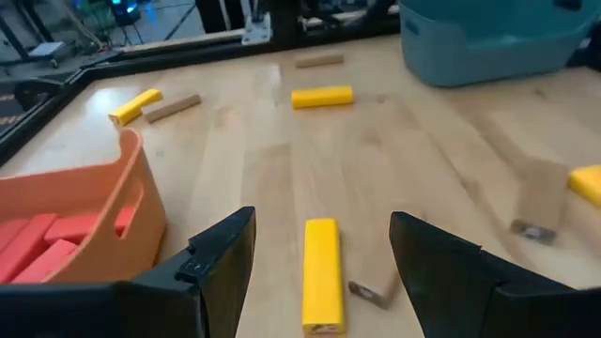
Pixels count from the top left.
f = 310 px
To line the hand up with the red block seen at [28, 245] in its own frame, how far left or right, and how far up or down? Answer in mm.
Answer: To center the red block seen at [28, 245] on the tool axis, the gripper moves 225 mm left and 79 mm down.
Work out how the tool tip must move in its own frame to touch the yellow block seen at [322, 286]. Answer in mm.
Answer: It's 2 mm right, 74 mm down and 54 mm forward in the gripper's frame.
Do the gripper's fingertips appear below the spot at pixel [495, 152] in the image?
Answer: Yes.
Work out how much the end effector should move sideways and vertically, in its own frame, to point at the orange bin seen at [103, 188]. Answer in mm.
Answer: Aligning the claw with the orange bin seen at [103, 188] in the gripper's frame takes 181 mm left and 46 mm down.
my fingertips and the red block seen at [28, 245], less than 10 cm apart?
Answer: No.
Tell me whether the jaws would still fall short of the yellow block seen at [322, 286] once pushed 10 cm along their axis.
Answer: No.
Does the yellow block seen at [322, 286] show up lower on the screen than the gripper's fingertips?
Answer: Yes.
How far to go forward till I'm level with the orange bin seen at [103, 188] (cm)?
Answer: Roughly 14 cm.
